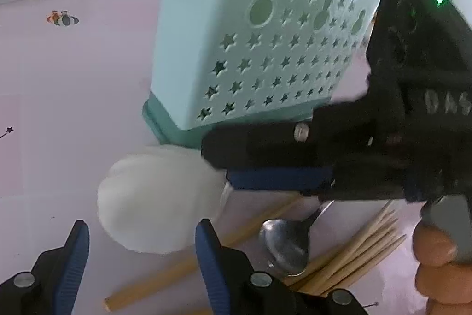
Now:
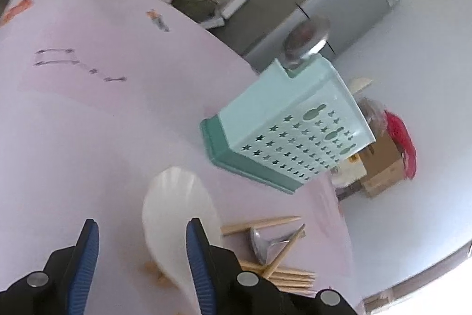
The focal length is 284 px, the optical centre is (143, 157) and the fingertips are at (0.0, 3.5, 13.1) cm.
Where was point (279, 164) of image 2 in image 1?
[276, 99]
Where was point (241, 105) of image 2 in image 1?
[164, 62]
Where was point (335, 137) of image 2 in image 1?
[329, 18]
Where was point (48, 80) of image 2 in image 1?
out of view
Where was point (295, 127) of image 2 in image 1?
[254, 42]
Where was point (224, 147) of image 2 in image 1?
[176, 132]
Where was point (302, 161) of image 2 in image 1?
[307, 75]
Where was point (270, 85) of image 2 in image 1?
[175, 10]
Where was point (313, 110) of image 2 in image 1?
[258, 2]
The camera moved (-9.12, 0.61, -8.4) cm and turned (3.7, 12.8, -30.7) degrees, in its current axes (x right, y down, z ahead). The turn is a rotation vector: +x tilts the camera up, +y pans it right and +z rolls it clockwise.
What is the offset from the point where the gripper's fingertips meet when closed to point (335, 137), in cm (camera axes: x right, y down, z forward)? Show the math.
In image 1: (329, 18)
Lens distortion: noticeable, but triangulation still works here
With the camera's turn undone = (329, 18) rotated by (-3.7, -12.8, 30.7) degrees = (281, 137)
Shift in x = 281 - 335 = -54 px
Pixels from centre = 281 - 143 = 138 px
Depth = (focal length * move right - pixels from centre * move ahead) / shift = (284 * (-9.12) - 138 * (-8.4)) / (-54) = (-2590.08 - (-1159.2)) / (-54) = -1430.88 / (-54) = 26.5 cm
Right of the camera ≈ 21.5 cm
Down from the camera ≈ -2.2 cm
From the fingertips = (right, down, depth) - fingertips = (21.5, -2.2, 26.5) - (0.0, 3.5, 13.1) = (21.5, -5.7, 13.4) cm
Would the fingertips close on that exact spot? no
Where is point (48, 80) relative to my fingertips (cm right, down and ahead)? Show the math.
In image 1: out of view, so can't triangulate
Depth ≈ 19.4 cm
Right of the camera ≈ -7.0 cm
Down from the camera ≈ -5.7 cm
From the fingertips = (right, down, depth) - fingertips = (-7.0, -5.7, 19.4) - (0.0, 3.5, 13.1) = (-7.0, -9.2, 6.3) cm
Would the fingertips close on that exact spot? no
